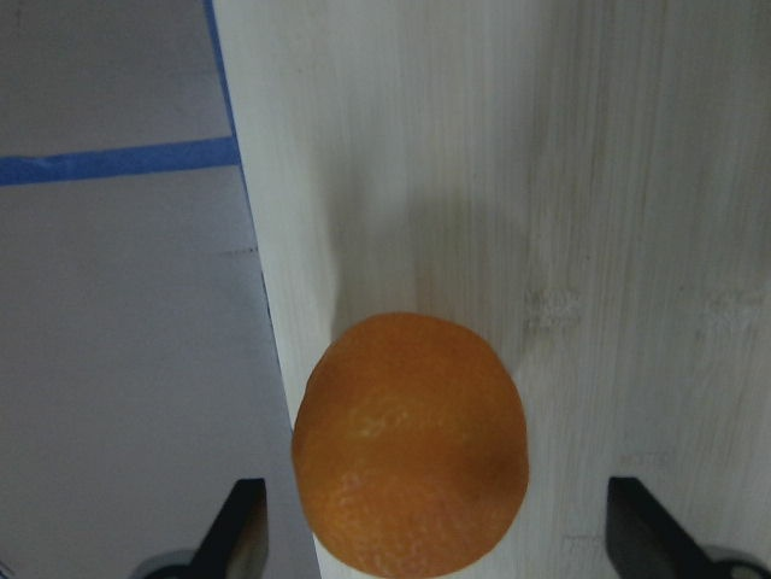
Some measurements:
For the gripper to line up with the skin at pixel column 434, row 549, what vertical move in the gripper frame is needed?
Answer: 0.4 in down
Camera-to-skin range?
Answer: 5.8 in
